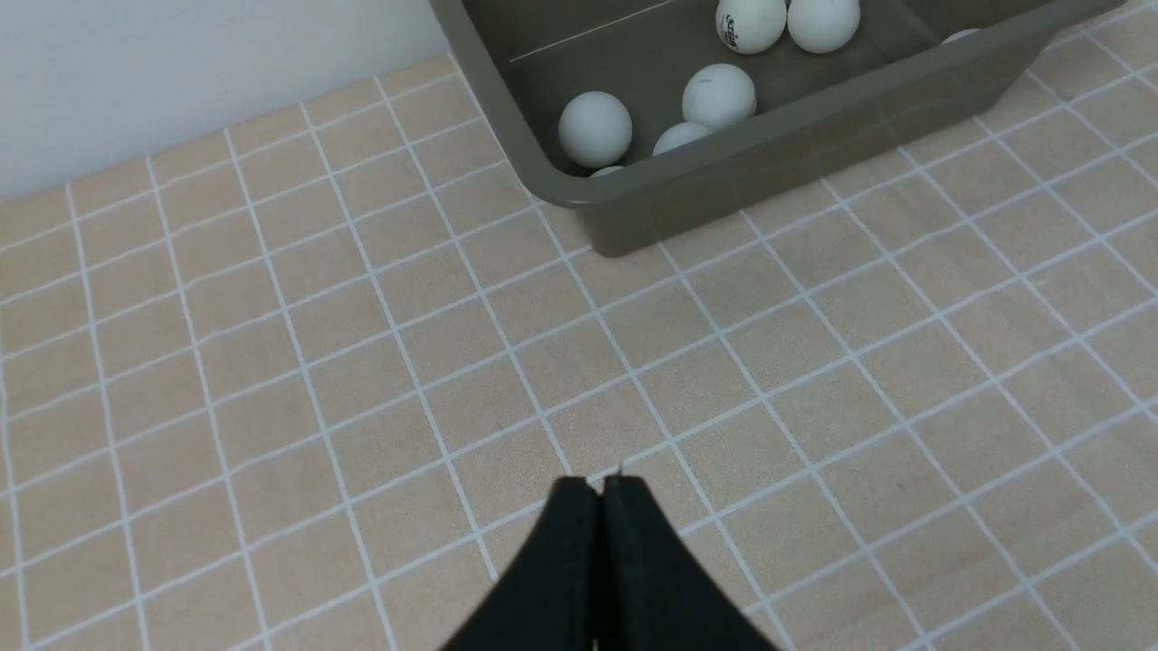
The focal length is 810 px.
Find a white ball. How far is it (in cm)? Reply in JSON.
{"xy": [597, 118], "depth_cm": 42.6}
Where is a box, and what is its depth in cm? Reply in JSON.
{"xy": [854, 100], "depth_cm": 34.5}
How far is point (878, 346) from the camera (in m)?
0.385
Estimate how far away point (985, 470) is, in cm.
35.1
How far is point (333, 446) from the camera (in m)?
0.383
